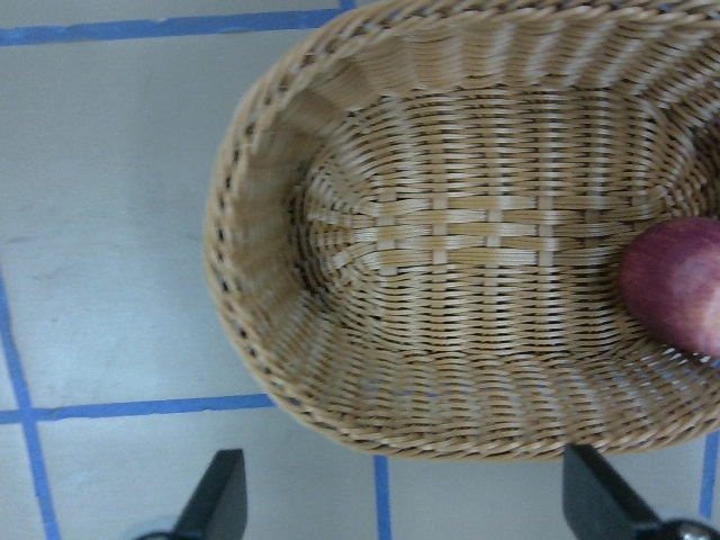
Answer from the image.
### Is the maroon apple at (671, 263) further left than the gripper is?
No

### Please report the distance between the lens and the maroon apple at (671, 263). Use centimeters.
28.4

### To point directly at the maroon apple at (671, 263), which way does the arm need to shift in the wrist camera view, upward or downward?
up

